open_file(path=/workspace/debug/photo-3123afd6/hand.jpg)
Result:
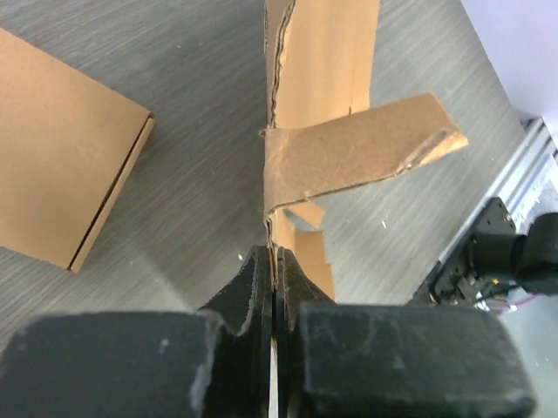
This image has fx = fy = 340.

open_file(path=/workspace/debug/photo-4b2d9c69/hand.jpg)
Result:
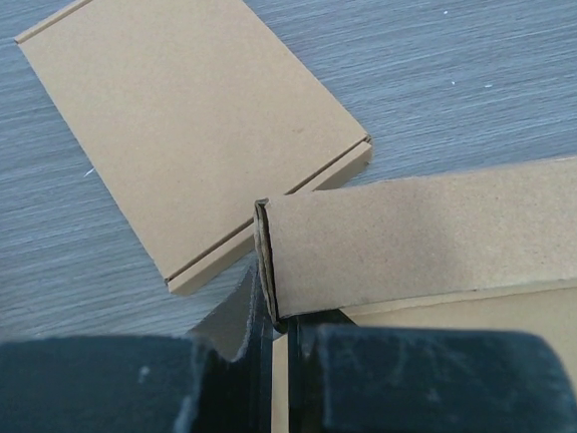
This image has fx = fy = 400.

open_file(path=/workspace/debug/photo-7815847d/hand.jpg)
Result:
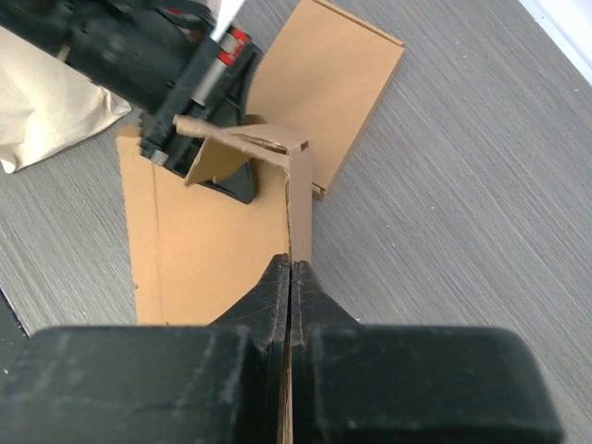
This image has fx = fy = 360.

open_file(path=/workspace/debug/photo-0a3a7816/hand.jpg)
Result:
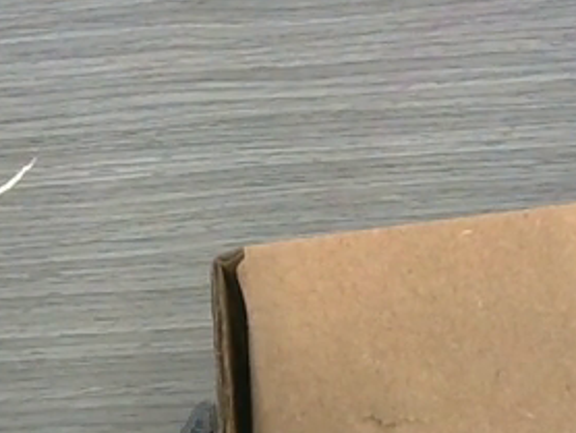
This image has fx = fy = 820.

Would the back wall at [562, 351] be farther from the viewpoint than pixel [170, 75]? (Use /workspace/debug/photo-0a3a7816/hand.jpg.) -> no
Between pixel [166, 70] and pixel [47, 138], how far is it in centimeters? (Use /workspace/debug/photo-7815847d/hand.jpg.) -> around 24.8 cm
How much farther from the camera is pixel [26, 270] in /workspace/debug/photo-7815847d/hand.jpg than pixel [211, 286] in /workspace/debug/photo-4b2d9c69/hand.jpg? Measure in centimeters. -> 15.6 cm
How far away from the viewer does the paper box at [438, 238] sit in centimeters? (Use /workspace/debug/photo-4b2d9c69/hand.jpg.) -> around 8.7 cm
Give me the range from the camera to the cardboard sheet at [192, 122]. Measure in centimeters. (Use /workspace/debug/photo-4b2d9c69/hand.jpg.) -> around 22.3 cm
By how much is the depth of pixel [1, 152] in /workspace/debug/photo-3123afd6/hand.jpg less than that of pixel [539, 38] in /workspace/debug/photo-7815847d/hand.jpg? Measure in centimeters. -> 23.2 cm
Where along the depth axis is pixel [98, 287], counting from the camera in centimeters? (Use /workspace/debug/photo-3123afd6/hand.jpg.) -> around 27.0 cm
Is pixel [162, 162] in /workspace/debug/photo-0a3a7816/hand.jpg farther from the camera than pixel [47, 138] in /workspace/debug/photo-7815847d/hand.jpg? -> no
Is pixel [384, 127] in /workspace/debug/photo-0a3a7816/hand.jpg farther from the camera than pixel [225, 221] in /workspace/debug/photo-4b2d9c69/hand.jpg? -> yes
